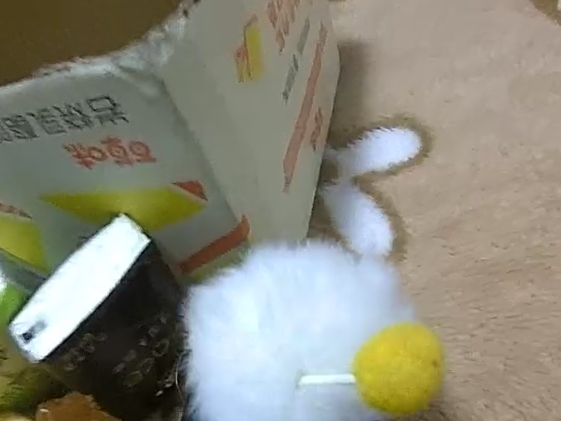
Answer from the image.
Drawing a vertical line through the yellow pom-pom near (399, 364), how many of the white fluffy toy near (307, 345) and the yellow pom-pom lie strictly to its left in the picture: none or one?

one

Viewed from the camera, which direction does the yellow pom-pom move if it trades places with the white fluffy toy: right or left?

left

